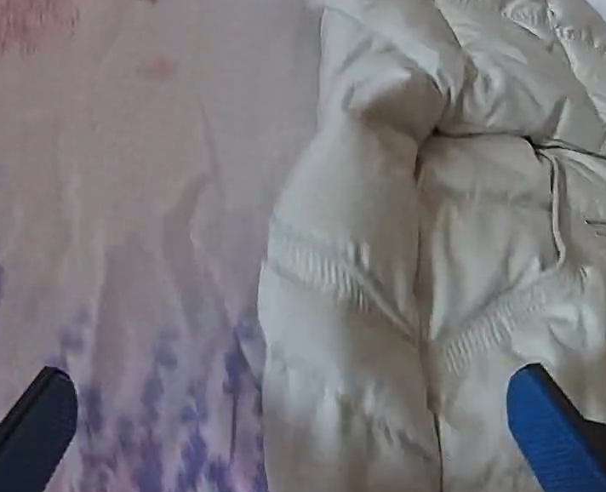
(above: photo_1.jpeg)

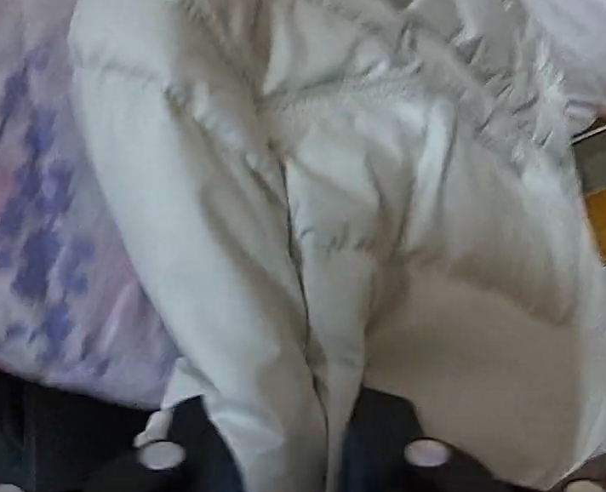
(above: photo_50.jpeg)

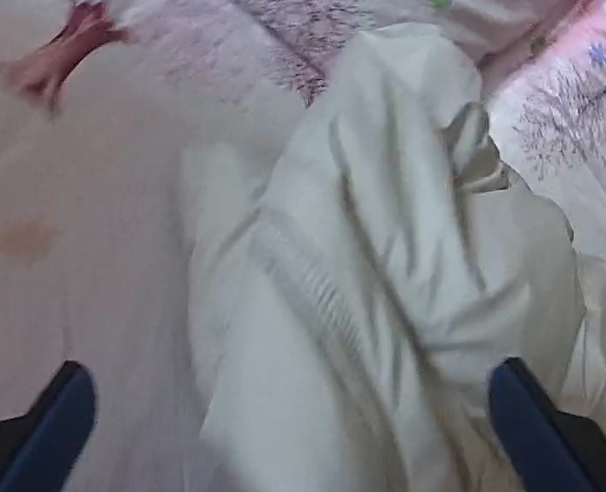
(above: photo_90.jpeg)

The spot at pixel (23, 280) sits 6.2 inches from the camera.
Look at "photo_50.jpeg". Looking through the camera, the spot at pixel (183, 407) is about 3.4 inches away.
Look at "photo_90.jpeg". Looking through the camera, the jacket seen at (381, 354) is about 5.3 inches away.
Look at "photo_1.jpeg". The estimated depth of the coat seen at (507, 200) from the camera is 7.2 inches.
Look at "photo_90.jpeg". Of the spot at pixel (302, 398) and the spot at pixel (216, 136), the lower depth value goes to the spot at pixel (302, 398).
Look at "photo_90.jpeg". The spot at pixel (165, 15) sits 11.6 inches from the camera.
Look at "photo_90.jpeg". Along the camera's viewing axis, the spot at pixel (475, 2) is 15.7 inches out.
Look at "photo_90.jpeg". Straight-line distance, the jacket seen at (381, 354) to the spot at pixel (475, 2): 14.9 inches.
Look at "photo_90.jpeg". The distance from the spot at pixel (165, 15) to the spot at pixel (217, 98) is 2.7 inches.
